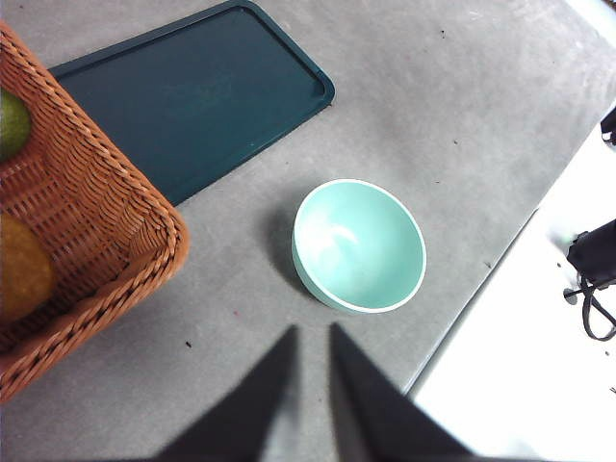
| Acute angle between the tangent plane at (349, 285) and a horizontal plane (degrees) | 21 |
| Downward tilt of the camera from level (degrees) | 58 |
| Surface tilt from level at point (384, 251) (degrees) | 58 |
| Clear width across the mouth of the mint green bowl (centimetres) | 11.5 |
